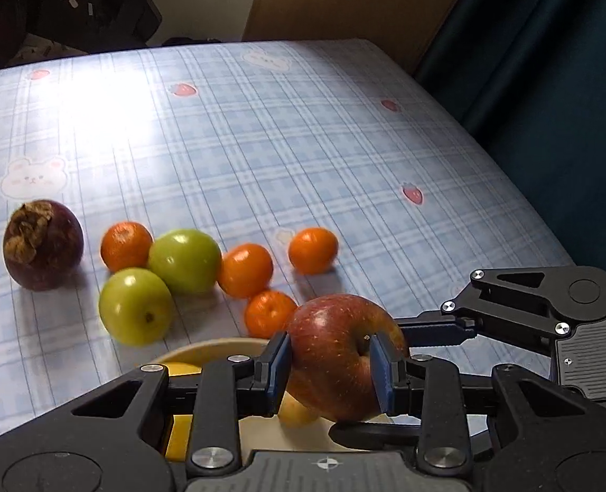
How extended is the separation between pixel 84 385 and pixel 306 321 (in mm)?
155

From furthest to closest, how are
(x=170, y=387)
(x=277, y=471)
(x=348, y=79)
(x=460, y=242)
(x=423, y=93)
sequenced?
(x=423, y=93) → (x=348, y=79) → (x=460, y=242) → (x=170, y=387) → (x=277, y=471)

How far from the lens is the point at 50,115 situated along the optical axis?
12.11 inches

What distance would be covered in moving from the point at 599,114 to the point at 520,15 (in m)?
0.218

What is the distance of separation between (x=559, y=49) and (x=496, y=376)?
0.565m

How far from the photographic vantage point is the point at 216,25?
115.1cm

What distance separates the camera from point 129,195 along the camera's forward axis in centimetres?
28.9

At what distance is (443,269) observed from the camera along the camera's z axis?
0.345m

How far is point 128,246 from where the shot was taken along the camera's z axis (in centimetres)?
23.5

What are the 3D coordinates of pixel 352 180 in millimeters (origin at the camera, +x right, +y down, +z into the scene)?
(47, -63, 374)

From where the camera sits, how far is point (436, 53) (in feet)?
2.000

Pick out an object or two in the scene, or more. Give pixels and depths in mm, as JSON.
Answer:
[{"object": "mangosteen", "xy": [43, 244], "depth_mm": 194}, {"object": "blue checked tablecloth", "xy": [258, 142], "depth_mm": 364}, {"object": "dark curtain", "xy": [600, 49], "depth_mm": 363}, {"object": "cream plate", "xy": [210, 347], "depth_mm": 224}, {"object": "red apple", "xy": [336, 355], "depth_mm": 142}]

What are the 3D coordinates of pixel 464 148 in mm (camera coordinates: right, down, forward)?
(213, -131, 483)

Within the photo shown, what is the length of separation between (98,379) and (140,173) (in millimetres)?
169

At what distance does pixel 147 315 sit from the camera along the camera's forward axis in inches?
8.17

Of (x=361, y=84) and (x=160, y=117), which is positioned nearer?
(x=160, y=117)

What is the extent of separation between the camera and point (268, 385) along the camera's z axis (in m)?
0.098

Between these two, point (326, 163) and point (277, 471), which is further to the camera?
point (326, 163)
